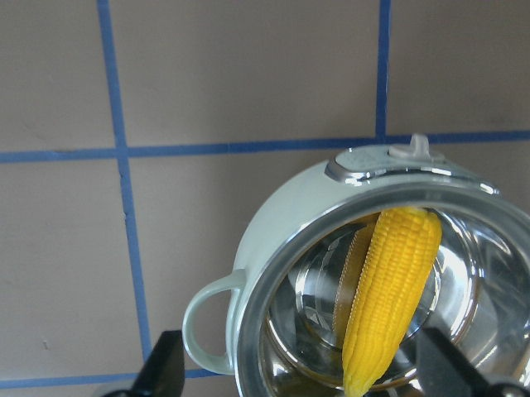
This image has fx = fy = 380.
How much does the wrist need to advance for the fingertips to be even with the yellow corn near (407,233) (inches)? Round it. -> about 5 in
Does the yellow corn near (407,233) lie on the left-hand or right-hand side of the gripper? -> right
